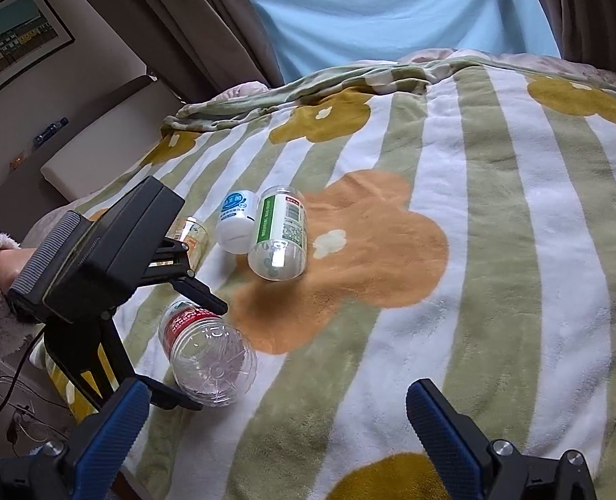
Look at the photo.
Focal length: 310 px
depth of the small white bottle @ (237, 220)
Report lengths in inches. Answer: Its depth is about 14.8 inches.
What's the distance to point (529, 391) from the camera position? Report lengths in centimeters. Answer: About 15.0 centimeters from the camera.
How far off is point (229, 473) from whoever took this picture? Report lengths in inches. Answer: Roughly 7.7 inches.
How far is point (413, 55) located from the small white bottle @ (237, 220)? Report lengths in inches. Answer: Looks like 30.4 inches.
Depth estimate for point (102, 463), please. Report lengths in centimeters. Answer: It's roughly 5.7 centimeters from the lens.
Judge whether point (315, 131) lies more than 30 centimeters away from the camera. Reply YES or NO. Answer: YES
